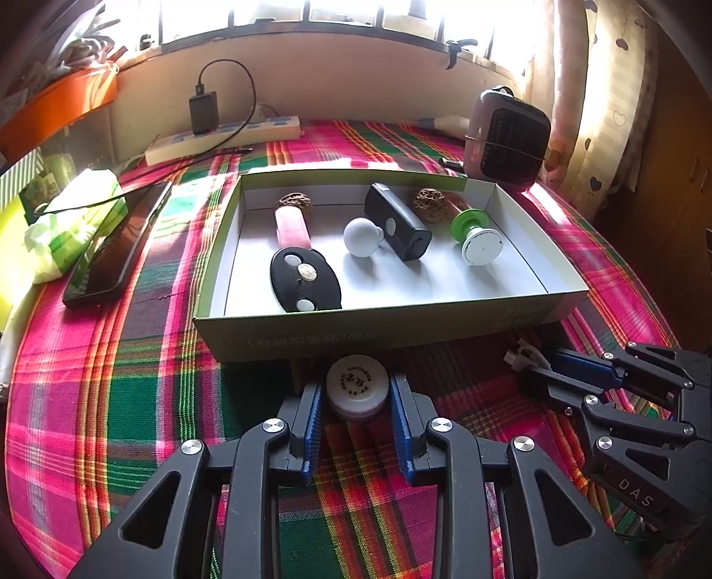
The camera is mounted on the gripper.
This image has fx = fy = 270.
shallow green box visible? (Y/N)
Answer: Y
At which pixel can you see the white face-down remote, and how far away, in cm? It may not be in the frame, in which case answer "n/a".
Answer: n/a
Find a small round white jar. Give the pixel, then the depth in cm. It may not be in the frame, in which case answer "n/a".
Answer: (357, 385), 10.7 cm
